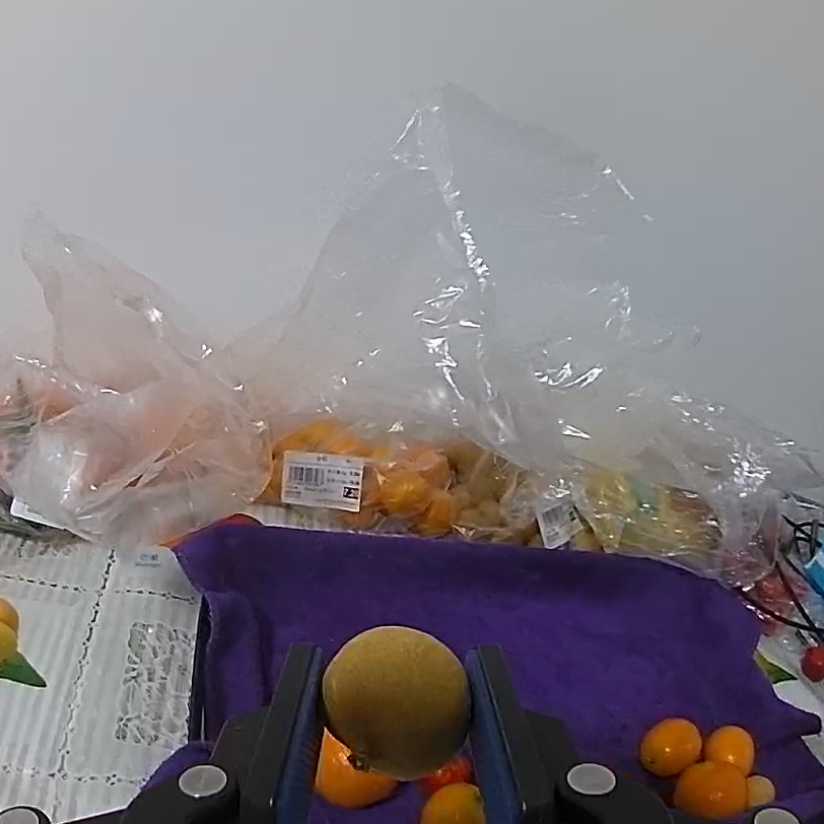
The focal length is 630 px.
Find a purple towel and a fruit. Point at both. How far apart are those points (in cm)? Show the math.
Purple towel: pixel (615, 643), depth: about 38.0 cm
Fruit: pixel (395, 689), depth: about 10.2 cm
Gap in the image plane: about 15.5 cm
Depth gap = 38.0 - 10.2 = 27.8 cm
Straight-line distance = sqrt(gap in the image plane^2 + depth gap^2) = sqrt(15.5^2 + 27.8^2) = 31.8 cm
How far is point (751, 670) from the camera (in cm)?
33.5
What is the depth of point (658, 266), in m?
0.475
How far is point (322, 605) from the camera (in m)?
0.354
